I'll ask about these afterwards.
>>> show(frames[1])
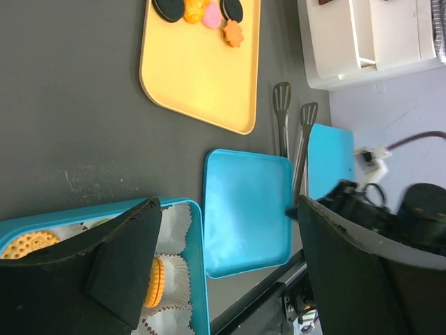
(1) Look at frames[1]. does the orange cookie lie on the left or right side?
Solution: Left.
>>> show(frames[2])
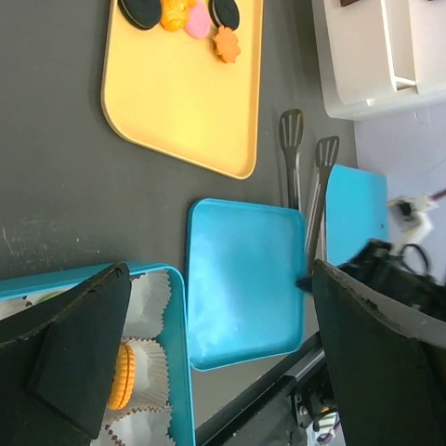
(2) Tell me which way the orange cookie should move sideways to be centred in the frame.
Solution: Right.
